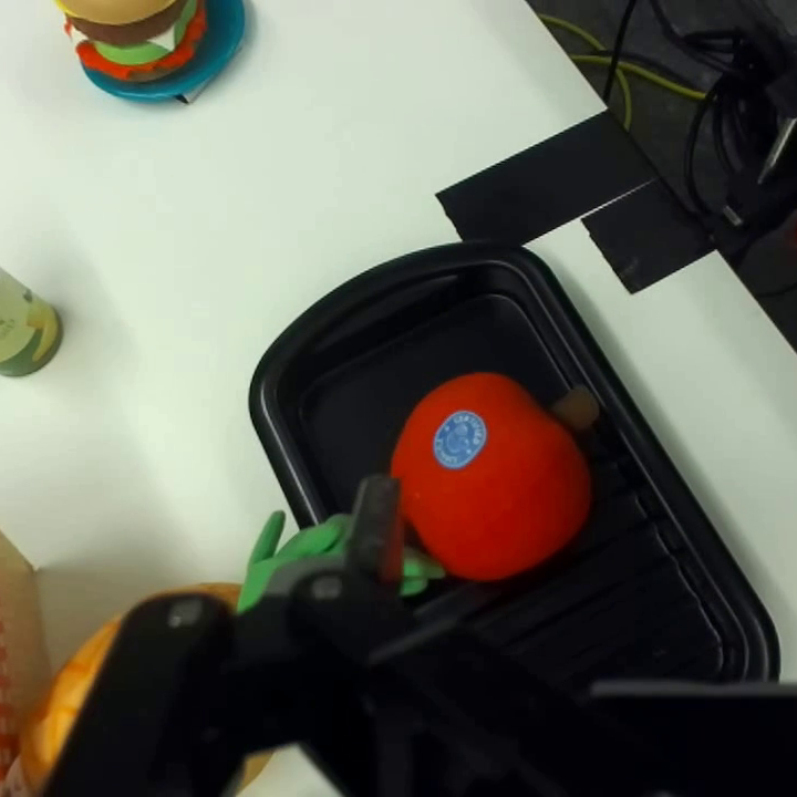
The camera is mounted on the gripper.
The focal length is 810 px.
Ignore everything else; how wide is the toy at (488, 461)? In cm, please. 7.2 centimeters
